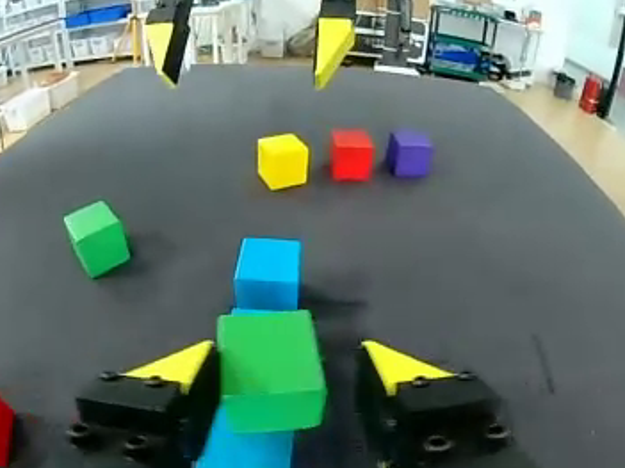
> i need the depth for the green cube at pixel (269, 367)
Around 10.1 centimeters
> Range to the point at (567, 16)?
Around 327.7 centimeters
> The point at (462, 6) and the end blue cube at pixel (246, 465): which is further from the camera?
The point at (462, 6)
